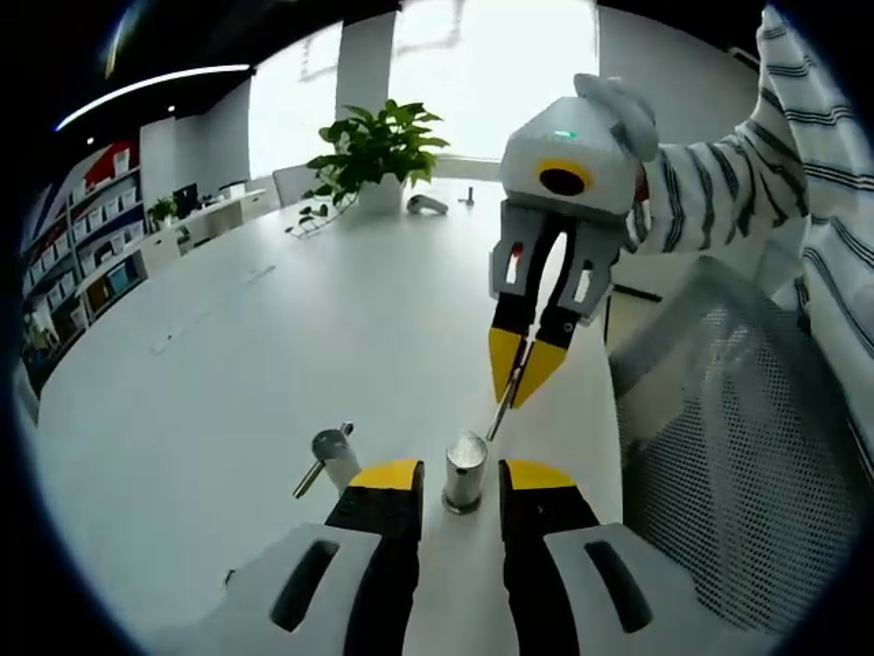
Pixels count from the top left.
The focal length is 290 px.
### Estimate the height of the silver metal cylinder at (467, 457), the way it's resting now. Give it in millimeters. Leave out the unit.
66

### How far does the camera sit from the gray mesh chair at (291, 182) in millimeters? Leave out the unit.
1296

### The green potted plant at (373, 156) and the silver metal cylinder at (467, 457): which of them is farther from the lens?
green potted plant

